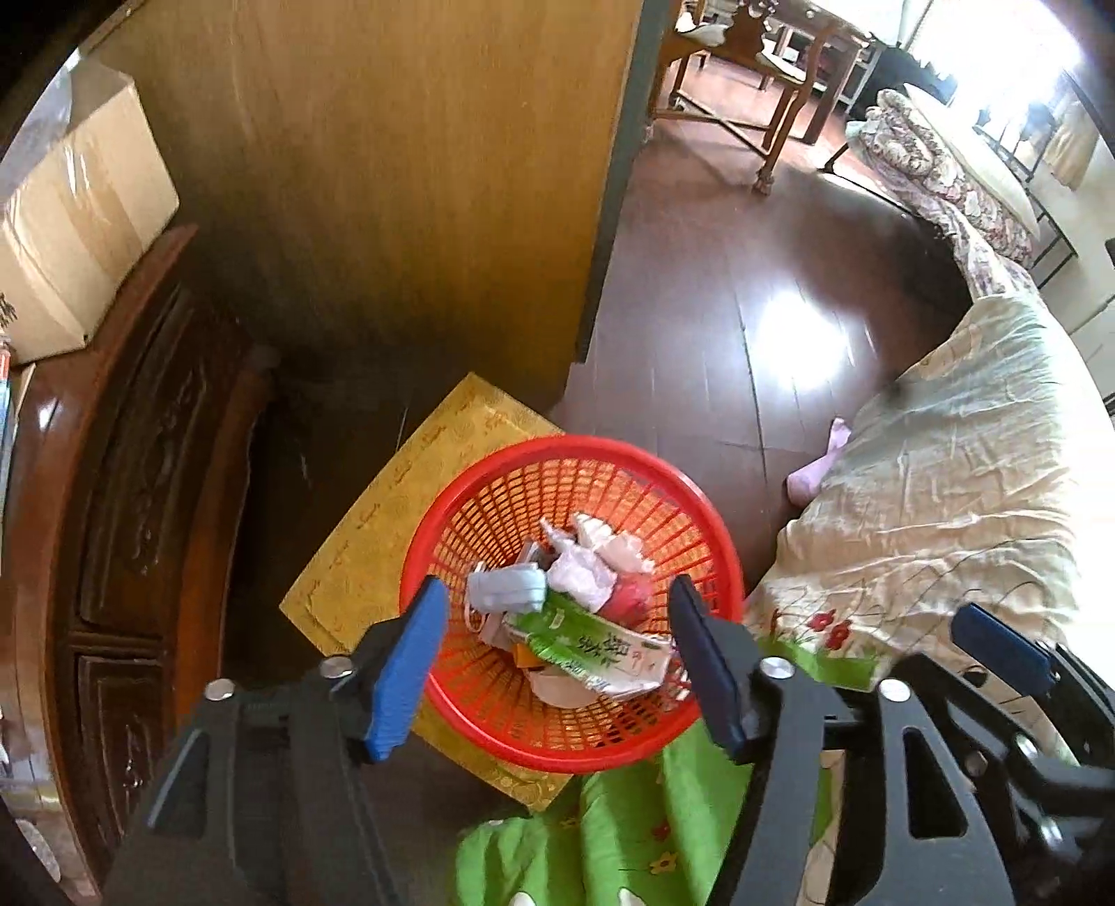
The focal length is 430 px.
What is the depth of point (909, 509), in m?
0.31
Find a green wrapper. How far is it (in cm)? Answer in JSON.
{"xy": [593, 644], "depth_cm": 30.9}
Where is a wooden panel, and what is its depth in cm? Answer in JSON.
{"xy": [391, 174], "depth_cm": 29.9}
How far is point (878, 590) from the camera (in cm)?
26.7
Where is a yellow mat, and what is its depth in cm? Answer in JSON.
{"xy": [363, 550], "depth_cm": 42.0}
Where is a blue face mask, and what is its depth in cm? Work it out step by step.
Pixel: (508, 589)
Edges: (505, 566), (507, 612)
Size in pixels = √((507 − 505)² + (612 − 566)²) = 46 px
Actual size ≈ 3.6 cm
Distance = focal length × actual size / size in pixels = 430 × 3.6 / 46 = 33.7 cm
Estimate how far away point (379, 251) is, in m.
0.39
